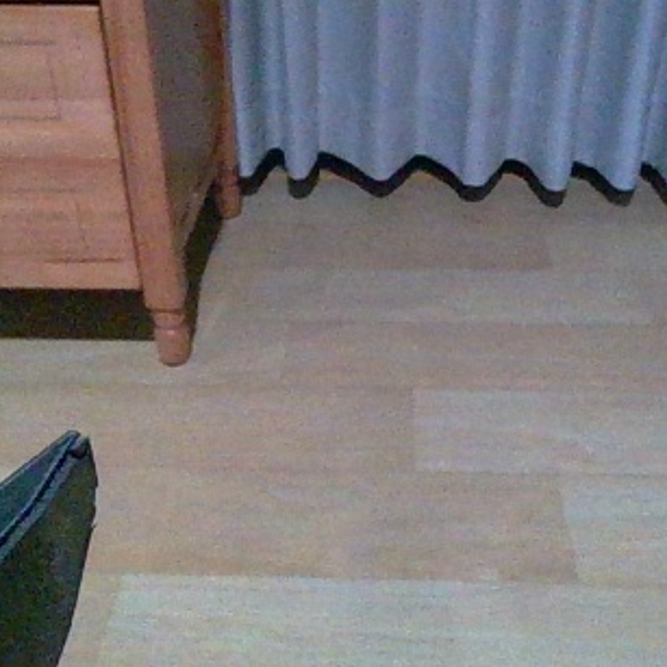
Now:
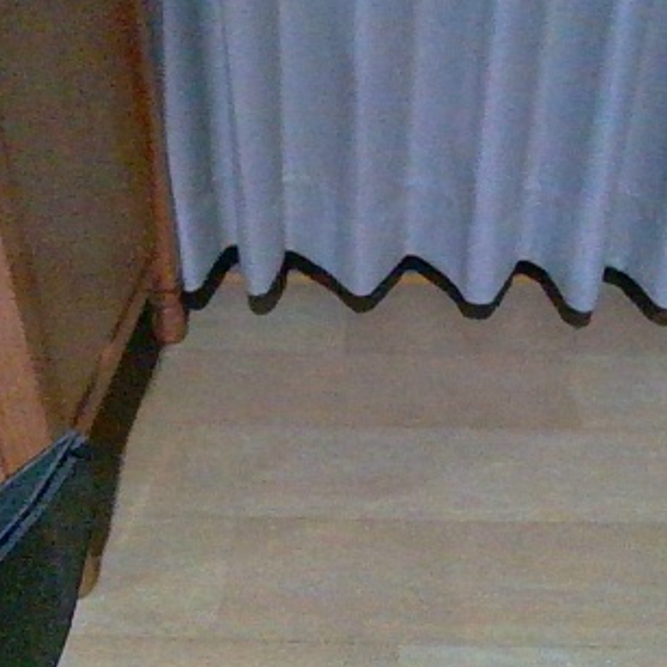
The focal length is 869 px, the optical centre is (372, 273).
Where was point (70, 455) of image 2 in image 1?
on the gripper
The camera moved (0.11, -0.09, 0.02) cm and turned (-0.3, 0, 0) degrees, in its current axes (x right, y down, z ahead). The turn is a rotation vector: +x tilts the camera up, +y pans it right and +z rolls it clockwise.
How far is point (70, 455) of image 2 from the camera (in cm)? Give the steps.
Same point in image 1: it moves with the camera, so can't triangulate
Depth ≈ 9.4 cm
